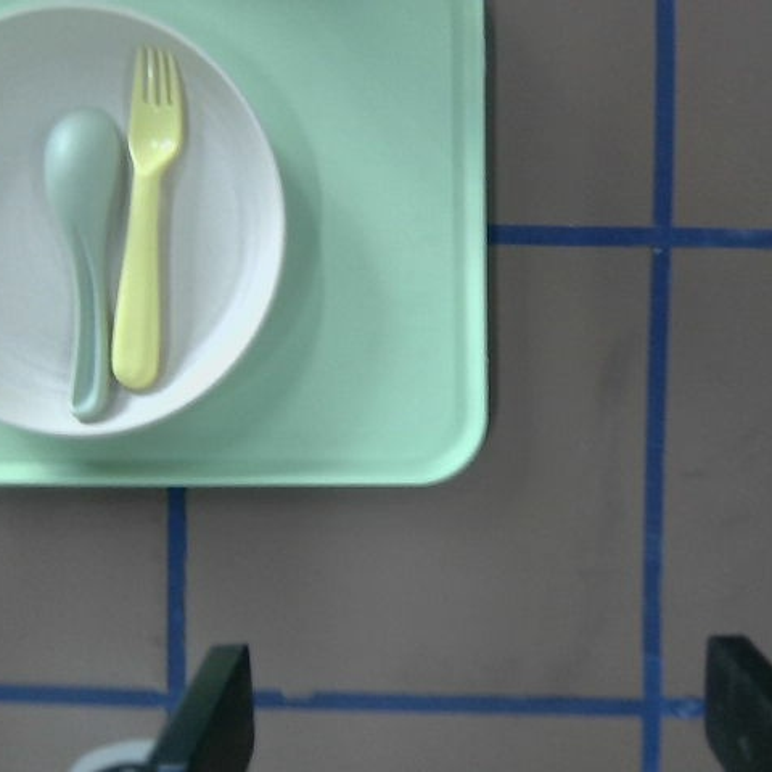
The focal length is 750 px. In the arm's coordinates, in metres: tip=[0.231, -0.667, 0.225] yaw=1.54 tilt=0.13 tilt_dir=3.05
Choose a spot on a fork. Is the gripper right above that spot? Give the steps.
Fork: at (155, 108)
Spot straight below the gripper: (443, 514)
Error right in the picture ≈ -0.136 m
Error up in the picture ≈ 0.203 m
Picture right, in the arm's axes = (cos(yaw), sin(yaw)) = (cos(1.54), sin(1.54)) = (0.031, 1.000)
Picture up, in the arm's axes = (-sin(yaw), cos(yaw)) = (-1.000, 0.031)
Move = error right × picture right + error up × picture up = -0.136 × (0.031, 1.000) + 0.203 × (-1.000, 0.031) = (-0.207, -0.130) m
Target = tip + move = (0.231, -0.667) + (-0.207, -0.130) = (0.024, -0.797) m
Length of the move = √((-0.207)² + (-0.130)²) = 0.244 m
Lined up (within 0.02 m)? 0.244 ≥ 0.02, so no
